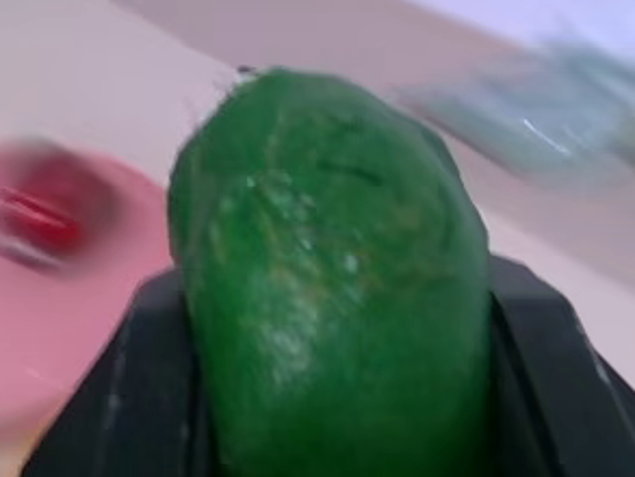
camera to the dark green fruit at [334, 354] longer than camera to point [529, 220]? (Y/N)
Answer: N.
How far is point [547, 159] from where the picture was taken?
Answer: Around 49.8 cm.
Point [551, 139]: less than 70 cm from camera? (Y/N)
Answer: Y.
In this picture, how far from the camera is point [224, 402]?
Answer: Around 6.5 cm.
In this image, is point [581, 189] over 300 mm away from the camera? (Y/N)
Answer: Y.
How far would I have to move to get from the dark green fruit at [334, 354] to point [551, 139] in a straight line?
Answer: Around 46.3 cm.
